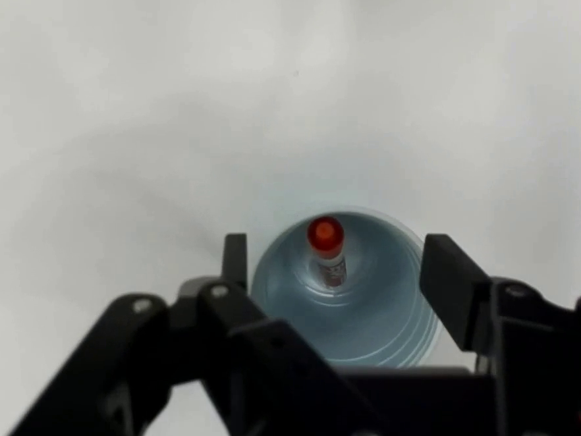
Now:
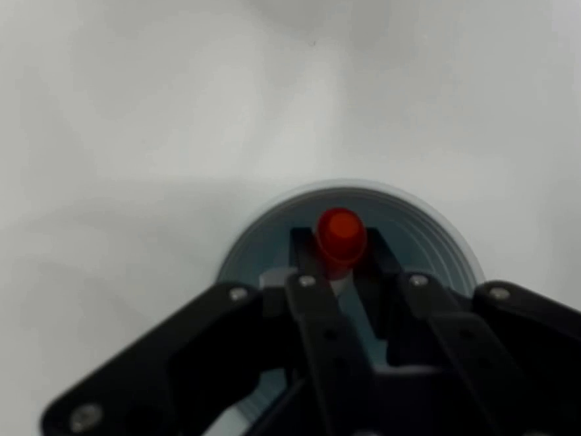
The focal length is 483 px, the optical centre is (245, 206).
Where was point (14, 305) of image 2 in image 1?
[74, 292]
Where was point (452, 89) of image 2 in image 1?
[411, 106]
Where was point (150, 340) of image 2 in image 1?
on the gripper
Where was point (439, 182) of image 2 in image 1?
[401, 183]
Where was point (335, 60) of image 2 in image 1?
[313, 86]
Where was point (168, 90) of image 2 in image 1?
[178, 119]
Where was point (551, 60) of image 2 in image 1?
[494, 76]
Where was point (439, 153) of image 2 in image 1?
[401, 159]
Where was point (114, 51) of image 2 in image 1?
[132, 88]
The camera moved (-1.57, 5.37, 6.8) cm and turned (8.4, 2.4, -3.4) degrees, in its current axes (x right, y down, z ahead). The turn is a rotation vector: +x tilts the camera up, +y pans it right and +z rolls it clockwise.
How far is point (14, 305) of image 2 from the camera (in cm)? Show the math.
Same point in image 1: (74, 292)
Lens distortion: small
With the camera's turn undone = (74, 292) rotated by (-8.4, -2.4, 3.4) degrees = (37, 358)
Shift in y = 358 - 305 = 53 px
Pixels from centre = 358 - 206 = 152 px
Depth = (focal length * move down - pixels from centre * move ahead) / shift = (483 * 5.37 - 152 * 6.8) / 53 = (2593.71 - 1033.6) / 53 = 1560.11 / 53 = 29.4 cm
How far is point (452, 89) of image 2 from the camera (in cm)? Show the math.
Same point in image 1: (411, 106)
Lens distortion: small
With the camera's turn undone = (411, 106) rotated by (-8.4, -2.4, 3.4) degrees = (389, 188)
Shift in y = 188 - 89 = 99 px
Pixels from centre = 188 - 206 = -18 px
Depth = (focal length * move down - pixels from centre * move ahead) / shift = (483 * 5.37 - (-18) * 6.8) / 99 = (2593.71 - (-122.4)) / 99 = 2716.11 / 99 = 27.4 cm
